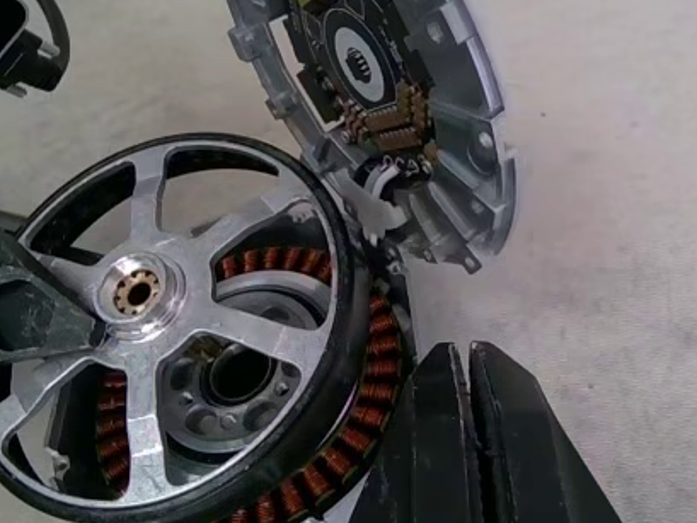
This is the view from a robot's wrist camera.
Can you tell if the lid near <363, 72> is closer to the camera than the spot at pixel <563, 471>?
no
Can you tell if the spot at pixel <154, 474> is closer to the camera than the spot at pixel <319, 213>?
yes
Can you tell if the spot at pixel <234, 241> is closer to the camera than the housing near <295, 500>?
no
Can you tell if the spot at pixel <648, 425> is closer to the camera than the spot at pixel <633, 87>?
yes
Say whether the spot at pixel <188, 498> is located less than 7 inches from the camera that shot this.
yes
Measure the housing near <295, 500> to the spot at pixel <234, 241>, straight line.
2.1 inches
